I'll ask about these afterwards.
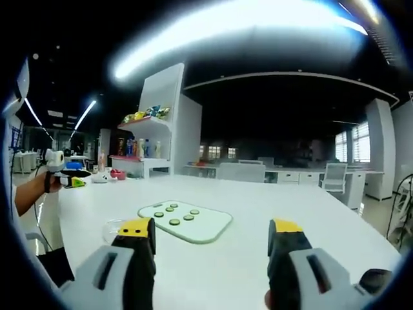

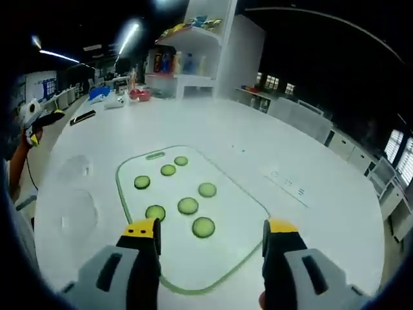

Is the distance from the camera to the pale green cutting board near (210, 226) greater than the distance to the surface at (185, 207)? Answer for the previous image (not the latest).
No

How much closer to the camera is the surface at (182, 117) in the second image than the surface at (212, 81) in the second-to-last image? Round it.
240 cm

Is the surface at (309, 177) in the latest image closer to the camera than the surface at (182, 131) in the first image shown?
Yes

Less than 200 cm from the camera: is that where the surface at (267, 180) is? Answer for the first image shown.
No

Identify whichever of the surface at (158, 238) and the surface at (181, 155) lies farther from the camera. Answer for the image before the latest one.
The surface at (181, 155)

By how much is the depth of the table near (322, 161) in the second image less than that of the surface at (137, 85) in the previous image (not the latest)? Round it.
250 cm

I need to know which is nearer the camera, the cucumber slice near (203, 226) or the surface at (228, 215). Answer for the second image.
The cucumber slice near (203, 226)

